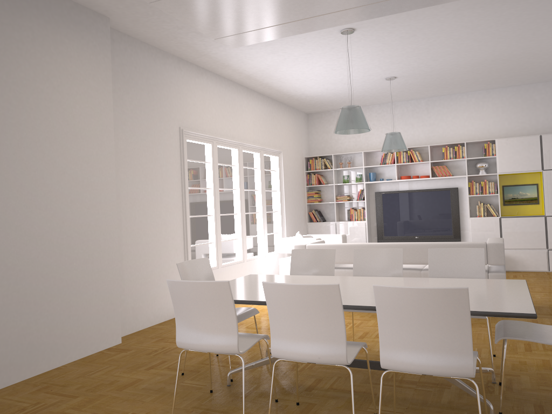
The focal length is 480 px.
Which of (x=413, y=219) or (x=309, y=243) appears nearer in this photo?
(x=309, y=243)

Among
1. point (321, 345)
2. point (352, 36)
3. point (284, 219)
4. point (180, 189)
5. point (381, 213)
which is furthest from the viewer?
point (381, 213)

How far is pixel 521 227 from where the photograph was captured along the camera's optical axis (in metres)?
8.78

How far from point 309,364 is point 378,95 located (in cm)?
659

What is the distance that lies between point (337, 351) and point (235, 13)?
11.5ft

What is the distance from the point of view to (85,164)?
15.7ft

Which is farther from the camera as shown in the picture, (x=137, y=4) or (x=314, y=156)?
(x=314, y=156)

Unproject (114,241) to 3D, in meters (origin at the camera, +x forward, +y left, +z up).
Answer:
(5.06, 1.72, -0.47)

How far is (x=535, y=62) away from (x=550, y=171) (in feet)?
6.91

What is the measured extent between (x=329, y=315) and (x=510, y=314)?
994mm

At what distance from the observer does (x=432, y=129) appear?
9.82 m

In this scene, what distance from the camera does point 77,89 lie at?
473cm

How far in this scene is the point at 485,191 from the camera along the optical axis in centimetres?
912

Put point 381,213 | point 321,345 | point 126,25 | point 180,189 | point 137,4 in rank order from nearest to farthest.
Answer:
point 321,345
point 137,4
point 126,25
point 180,189
point 381,213

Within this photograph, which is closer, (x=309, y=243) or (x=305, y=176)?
(x=309, y=243)

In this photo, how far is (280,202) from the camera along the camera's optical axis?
9.39 m

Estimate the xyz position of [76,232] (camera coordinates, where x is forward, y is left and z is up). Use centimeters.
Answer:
(463, 193, -34)

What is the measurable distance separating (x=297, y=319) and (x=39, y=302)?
2.66 meters

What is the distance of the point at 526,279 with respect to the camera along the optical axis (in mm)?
7908

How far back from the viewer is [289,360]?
288 cm

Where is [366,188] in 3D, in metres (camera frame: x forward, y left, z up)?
(10.13, -1.93, 0.18)

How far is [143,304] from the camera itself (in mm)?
5692

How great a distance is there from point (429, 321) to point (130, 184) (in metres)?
4.09
